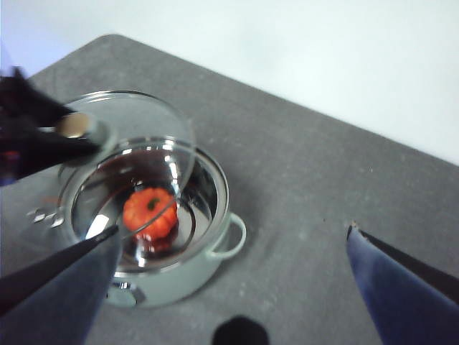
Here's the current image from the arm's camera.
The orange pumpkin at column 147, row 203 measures 7.8 cm across.
